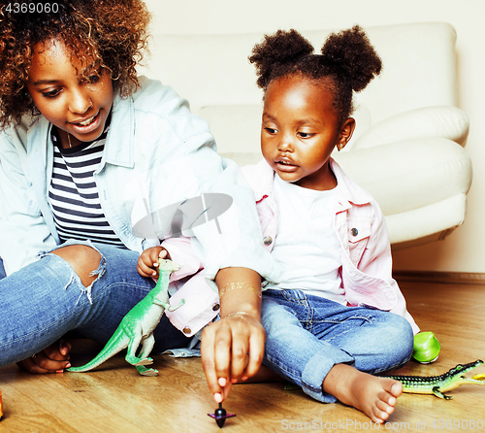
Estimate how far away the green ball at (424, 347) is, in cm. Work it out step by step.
Edge pixels: (426, 331), (426, 363)
Real size ≈ 6.6 cm
Apparent size = 363 - 331 = 32 px
Focal length ≈ 530 px
Depth = focal length × real size / apparent size = 530 × 6.6 / 32 = 109.3 cm
